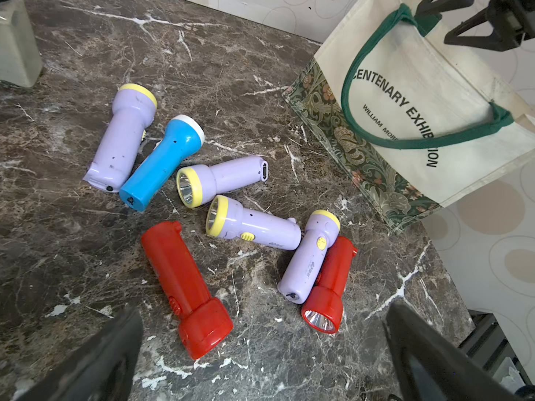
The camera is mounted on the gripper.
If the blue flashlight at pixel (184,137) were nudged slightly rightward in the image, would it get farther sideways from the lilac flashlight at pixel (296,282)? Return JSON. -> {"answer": "no"}
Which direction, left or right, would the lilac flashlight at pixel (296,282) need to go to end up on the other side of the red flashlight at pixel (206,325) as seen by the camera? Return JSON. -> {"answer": "left"}
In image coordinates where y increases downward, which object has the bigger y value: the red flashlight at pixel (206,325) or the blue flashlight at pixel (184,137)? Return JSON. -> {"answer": "the red flashlight"}
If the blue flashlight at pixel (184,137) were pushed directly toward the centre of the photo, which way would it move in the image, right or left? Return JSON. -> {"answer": "right"}
